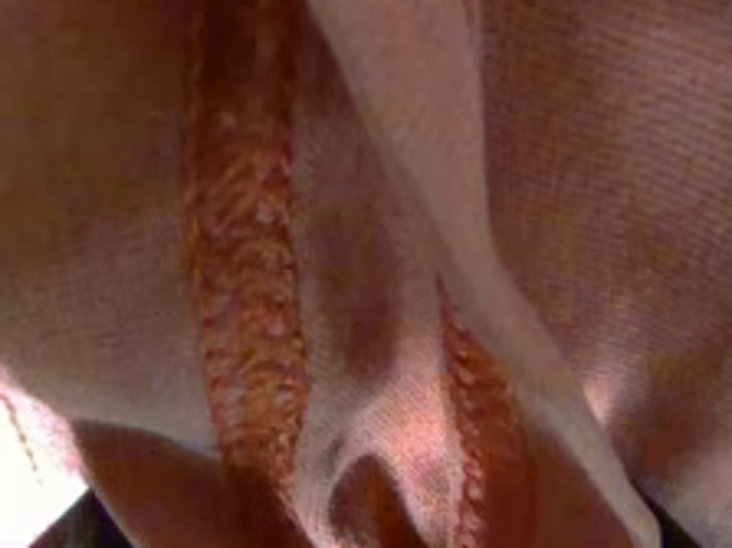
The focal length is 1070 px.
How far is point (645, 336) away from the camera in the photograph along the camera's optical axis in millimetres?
81

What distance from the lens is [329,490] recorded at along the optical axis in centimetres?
8.7

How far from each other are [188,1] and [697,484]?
55 millimetres

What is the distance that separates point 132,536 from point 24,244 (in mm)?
24

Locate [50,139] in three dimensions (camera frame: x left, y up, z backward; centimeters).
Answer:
(2.1, 0.9, -6.9)

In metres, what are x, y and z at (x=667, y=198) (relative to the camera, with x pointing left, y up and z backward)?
(-0.021, 0.005, -0.074)

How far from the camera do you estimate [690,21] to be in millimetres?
67

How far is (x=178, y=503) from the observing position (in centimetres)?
8.5

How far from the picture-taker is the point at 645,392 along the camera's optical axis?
0.273 ft

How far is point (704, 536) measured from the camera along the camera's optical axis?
0.092m

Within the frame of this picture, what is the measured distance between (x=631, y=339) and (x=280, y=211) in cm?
2.8

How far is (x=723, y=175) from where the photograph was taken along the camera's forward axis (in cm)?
7.2

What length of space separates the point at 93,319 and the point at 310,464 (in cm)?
2.1

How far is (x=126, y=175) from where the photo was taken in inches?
2.85

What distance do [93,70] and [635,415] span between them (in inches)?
1.91

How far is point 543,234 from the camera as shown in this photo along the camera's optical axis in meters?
0.078

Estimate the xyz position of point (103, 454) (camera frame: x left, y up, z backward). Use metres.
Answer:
(0.020, -0.014, -0.083)
